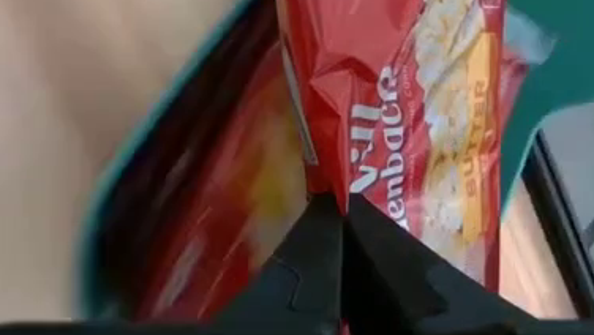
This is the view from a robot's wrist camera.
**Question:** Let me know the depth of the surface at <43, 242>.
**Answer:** The depth is 22.8 cm.

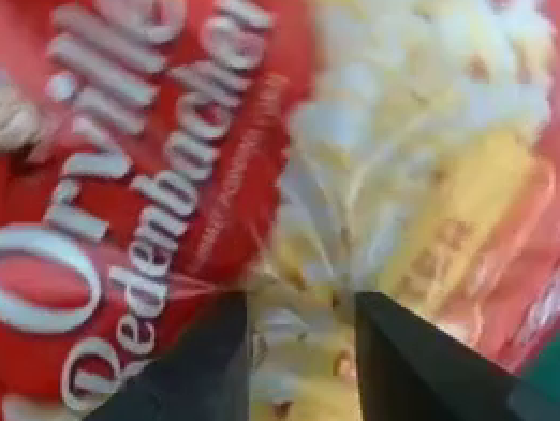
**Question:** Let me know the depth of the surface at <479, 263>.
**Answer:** The depth is 10.8 cm.

